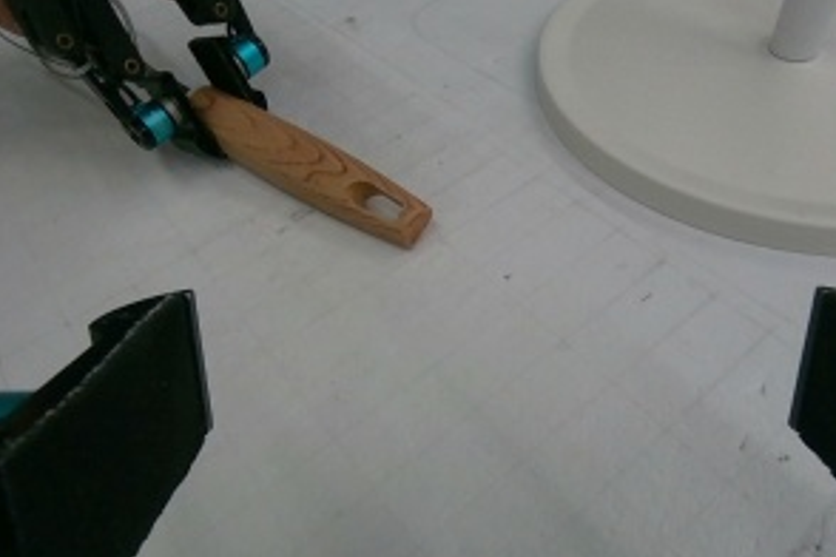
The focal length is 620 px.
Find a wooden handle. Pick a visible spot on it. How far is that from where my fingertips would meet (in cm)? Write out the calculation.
Where the fingertips would meet: at (480, 322), depth ≈ 11.2 cm
Wooden handle: at (297, 160), depth ≈ 22.7 cm
Forward = object depth − fingertip depth = 22.7 − 11.2 = 11.5 cm
Right of the fingertips ≈ -5.8 cm
Down from the fingertips ≈ -5.3 cm
Total distance = √(forward² + right² + down²) = √(11.5² + (-5.8)² + (-5.3)²) = 13.9 cm
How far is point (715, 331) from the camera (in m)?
0.18
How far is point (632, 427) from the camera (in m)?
0.17
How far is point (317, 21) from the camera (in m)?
0.33
